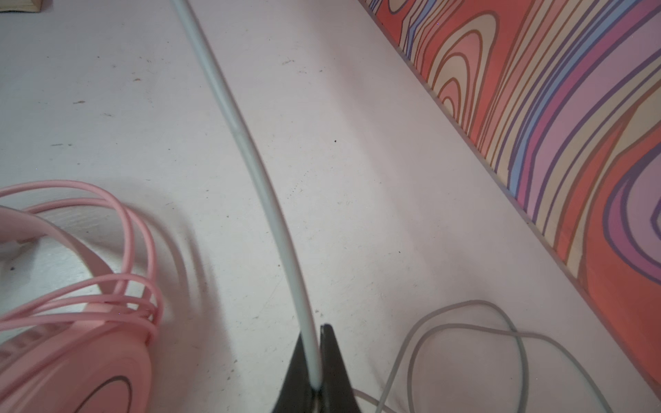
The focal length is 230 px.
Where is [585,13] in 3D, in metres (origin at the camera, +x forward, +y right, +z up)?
(0.249, 0.288, 0.192)

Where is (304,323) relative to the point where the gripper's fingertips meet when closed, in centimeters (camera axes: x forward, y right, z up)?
(-1.9, -0.3, 1.5)

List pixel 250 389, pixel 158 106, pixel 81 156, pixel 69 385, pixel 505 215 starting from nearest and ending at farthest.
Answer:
pixel 69 385 < pixel 250 389 < pixel 81 156 < pixel 158 106 < pixel 505 215

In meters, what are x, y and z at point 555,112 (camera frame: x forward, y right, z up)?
(0.287, 0.296, 0.109)

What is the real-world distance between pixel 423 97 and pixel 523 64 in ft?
0.40

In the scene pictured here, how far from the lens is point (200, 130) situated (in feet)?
0.90

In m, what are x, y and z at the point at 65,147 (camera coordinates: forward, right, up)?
(0.238, -0.259, 0.056)

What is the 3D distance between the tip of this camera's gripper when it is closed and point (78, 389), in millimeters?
118

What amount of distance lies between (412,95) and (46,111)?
0.47 meters

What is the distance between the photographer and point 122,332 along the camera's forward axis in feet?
0.46

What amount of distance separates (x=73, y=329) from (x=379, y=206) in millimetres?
262

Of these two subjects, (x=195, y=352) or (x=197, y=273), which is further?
(x=197, y=273)

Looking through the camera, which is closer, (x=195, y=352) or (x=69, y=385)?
(x=69, y=385)

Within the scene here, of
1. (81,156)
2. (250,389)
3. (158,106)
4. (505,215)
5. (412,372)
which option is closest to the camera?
(250,389)

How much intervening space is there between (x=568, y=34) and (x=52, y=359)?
0.50 meters

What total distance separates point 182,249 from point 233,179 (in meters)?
0.08

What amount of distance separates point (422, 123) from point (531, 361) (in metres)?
0.30

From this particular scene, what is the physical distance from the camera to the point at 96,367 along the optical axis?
0.12m

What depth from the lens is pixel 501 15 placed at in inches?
12.20

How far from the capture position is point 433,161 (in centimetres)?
32.4

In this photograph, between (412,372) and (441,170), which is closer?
(412,372)

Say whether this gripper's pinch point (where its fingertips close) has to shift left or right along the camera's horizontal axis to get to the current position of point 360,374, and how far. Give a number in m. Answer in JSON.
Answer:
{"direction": "right", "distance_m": 0.039}

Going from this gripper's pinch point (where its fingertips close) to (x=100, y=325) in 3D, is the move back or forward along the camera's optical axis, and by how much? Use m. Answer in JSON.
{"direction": "forward", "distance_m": 0.034}

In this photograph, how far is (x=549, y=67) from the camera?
28.2 centimetres

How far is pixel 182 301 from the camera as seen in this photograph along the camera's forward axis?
200 millimetres

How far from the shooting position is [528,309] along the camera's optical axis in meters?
0.26

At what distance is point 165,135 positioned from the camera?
0.27 meters
